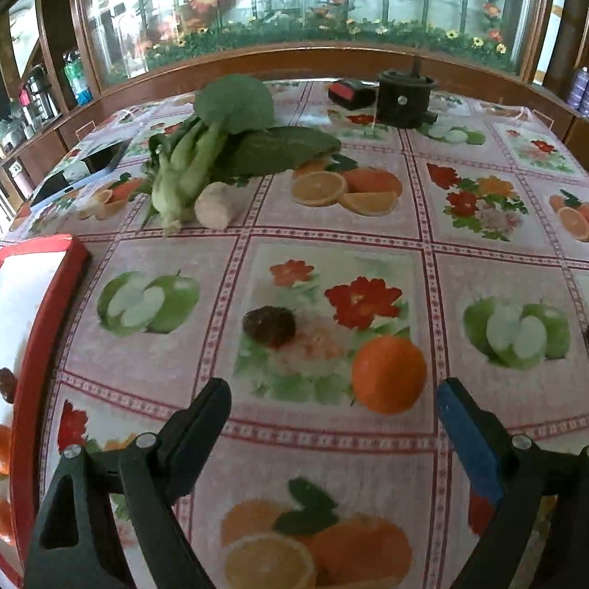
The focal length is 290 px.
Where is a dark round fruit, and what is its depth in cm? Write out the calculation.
Location: (269, 326)
Opposite edges: (242, 323), (296, 330)
Size in the image = √((296 − 242)² + (330 − 323)²) = 54 px
True size ≈ 2.7 cm
Distance from the camera = focal length × true size / size in the image = 290 × 2.7 / 54 = 14.5 cm
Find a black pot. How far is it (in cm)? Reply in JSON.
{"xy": [406, 100], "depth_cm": 24.6}
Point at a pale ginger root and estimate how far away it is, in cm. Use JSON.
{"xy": [217, 205], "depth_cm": 17.2}
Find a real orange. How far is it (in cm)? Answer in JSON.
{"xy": [388, 374], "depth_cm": 11.4}
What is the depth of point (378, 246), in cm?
18.2
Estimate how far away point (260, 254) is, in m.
0.176
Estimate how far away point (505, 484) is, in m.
0.055
